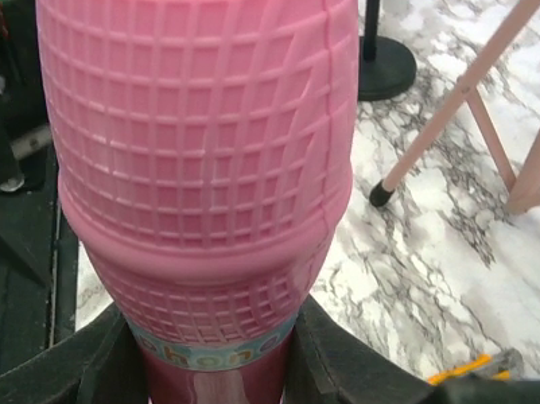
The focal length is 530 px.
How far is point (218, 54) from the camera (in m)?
0.057
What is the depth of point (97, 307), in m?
0.487
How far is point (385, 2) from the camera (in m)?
0.535
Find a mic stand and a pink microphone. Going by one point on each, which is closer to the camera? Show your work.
Mic stand: pixel (388, 63), depth ≈ 63.1 cm
Pink microphone: pixel (199, 50), depth ≈ 5.7 cm
Comparison: 5.7 < 63.1
Closer: pink microphone
